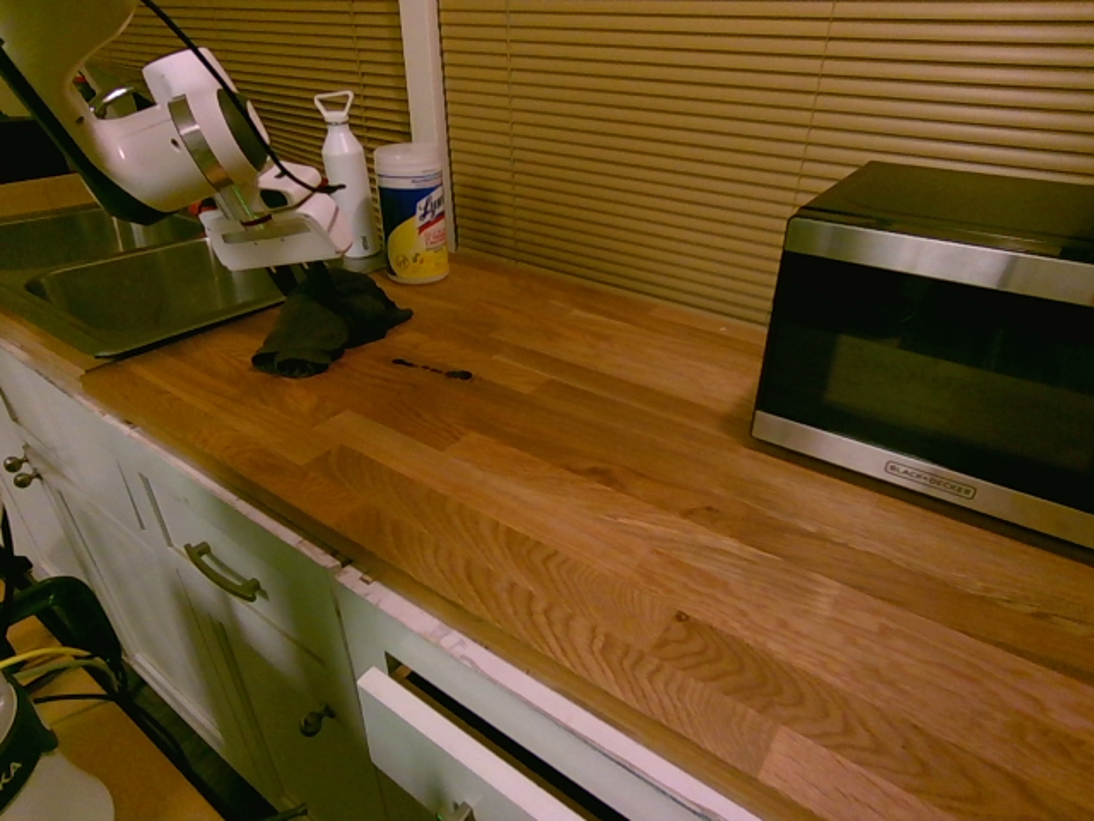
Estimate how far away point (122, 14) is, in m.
0.501
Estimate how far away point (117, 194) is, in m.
0.660
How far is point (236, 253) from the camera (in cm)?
87.9
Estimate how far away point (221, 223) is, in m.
0.850
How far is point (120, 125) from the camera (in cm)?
66.0
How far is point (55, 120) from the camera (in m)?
0.572
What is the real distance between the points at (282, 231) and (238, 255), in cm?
9.2
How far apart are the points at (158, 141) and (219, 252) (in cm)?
24.1
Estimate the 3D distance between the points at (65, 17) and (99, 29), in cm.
2.3
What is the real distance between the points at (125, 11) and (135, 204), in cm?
21.9
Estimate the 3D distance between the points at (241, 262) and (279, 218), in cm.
12.2
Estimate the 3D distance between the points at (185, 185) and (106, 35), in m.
0.184
